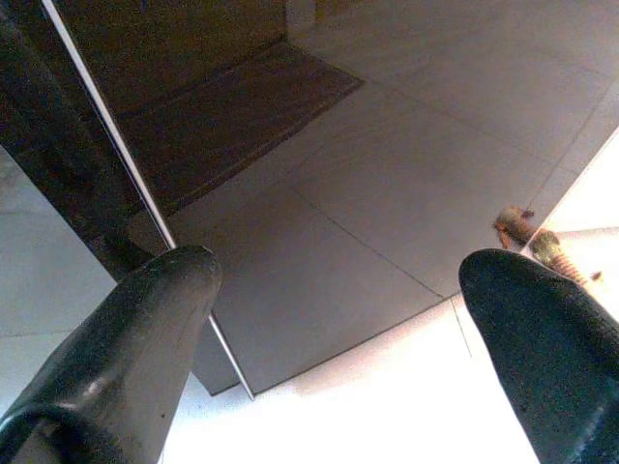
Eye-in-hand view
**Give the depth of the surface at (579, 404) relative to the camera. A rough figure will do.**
~0.06 m

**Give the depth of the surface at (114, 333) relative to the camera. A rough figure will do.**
~0.06 m

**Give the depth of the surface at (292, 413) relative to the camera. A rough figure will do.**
~0.73 m

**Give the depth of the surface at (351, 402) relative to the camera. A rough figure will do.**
~0.74 m

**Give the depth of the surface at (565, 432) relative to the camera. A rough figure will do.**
~0.07 m

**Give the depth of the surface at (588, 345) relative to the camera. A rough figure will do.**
~0.06 m

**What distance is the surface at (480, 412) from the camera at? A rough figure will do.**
~0.73 m

